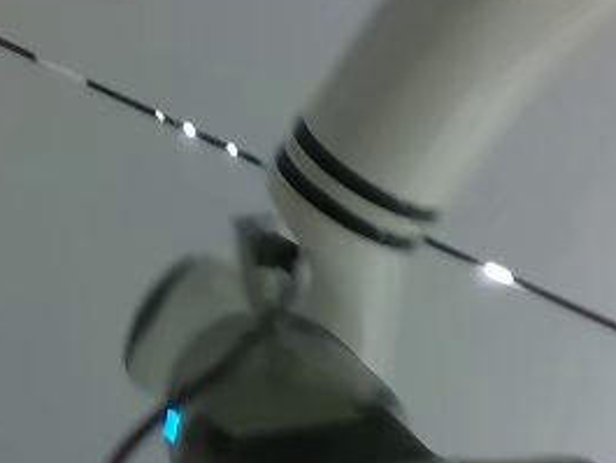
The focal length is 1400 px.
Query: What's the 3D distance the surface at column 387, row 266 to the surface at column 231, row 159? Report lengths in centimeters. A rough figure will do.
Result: 36 cm
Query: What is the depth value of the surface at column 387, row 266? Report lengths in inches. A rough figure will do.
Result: 19 in
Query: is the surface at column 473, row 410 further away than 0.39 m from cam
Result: yes
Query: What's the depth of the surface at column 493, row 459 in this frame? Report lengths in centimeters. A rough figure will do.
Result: 91 cm
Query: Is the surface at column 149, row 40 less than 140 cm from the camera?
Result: yes
